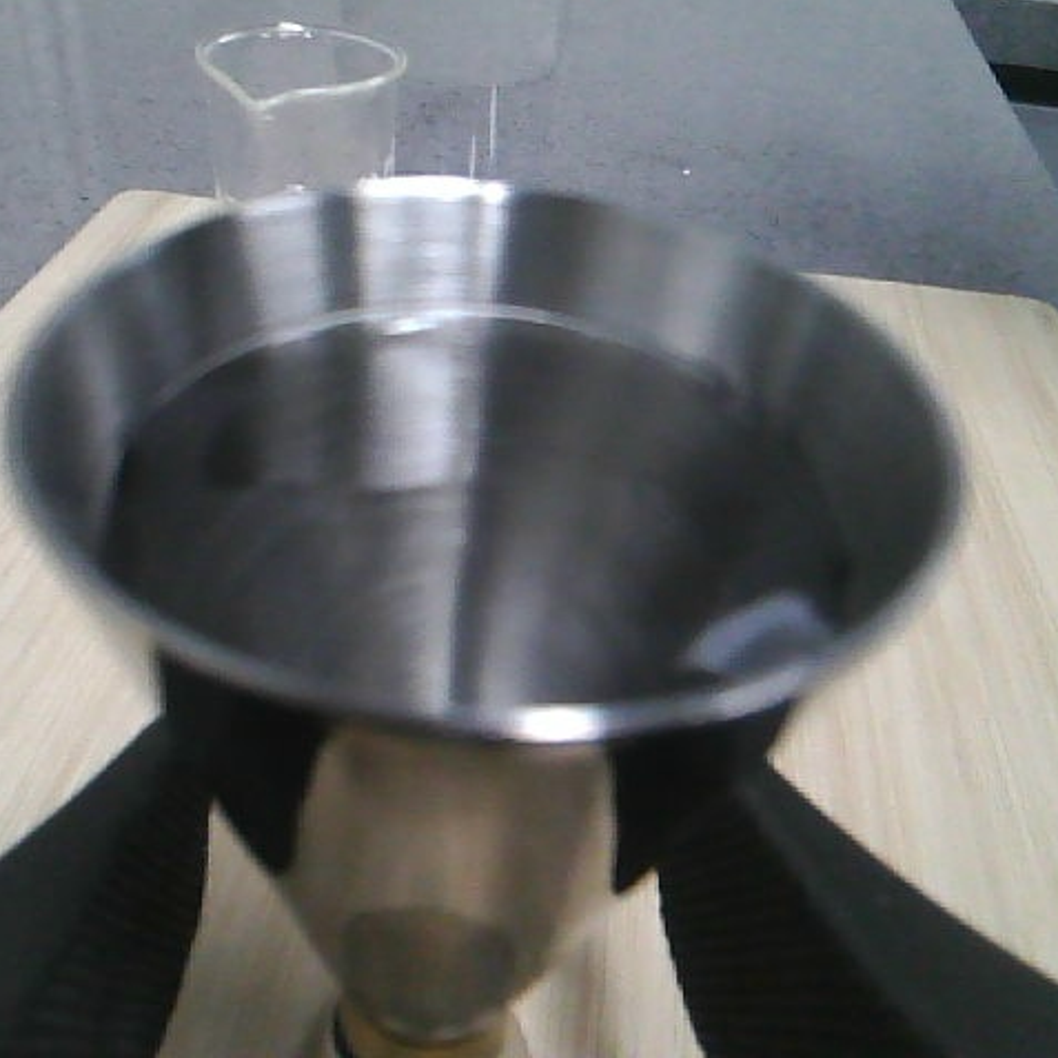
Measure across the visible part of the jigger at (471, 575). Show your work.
Real size ≈ 4.3 cm
Edge pixels: (177, 729), (899, 352)
Size in pixels = √((899 - 177)² + (729 - 352)²) = 815 px
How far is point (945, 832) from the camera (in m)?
0.17
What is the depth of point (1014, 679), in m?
0.20
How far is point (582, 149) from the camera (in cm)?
44.0
